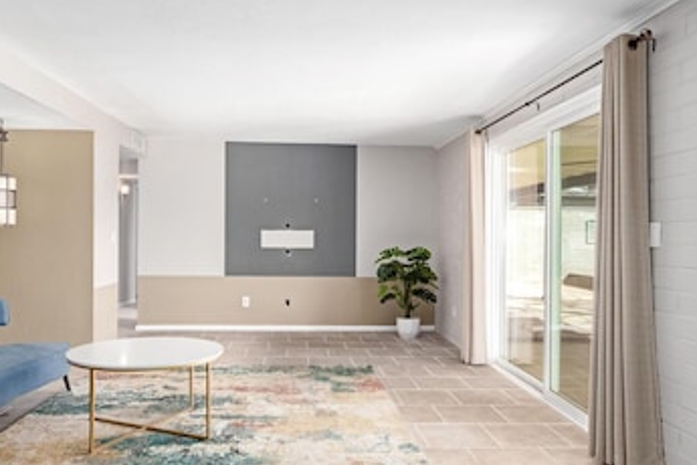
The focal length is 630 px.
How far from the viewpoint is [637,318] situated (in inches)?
132

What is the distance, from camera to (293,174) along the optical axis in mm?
8105

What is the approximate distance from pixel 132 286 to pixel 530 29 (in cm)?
846

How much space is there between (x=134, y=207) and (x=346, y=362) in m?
5.56

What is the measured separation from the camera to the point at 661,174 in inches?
131

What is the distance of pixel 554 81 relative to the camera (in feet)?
15.2

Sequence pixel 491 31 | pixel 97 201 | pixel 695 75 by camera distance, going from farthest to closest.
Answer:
pixel 97 201
pixel 491 31
pixel 695 75

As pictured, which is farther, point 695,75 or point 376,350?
point 376,350

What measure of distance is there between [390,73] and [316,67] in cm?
57

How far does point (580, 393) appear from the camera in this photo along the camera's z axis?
15.1 feet

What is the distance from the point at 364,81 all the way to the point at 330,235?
356cm

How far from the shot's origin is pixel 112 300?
20.5ft

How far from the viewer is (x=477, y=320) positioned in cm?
622

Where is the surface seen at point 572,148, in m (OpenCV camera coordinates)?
(1.61, -0.61, 4.70)

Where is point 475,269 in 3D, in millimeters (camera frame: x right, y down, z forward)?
(1203, 356, 6170)

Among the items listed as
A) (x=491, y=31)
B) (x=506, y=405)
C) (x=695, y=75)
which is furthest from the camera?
(x=506, y=405)

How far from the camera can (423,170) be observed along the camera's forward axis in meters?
8.37

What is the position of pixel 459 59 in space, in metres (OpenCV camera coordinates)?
(0.73, -1.17, 4.29)

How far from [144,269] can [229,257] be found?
1.09 metres

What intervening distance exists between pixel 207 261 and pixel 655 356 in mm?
5747

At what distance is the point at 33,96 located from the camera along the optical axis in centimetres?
430

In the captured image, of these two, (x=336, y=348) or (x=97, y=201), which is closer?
(x=97, y=201)
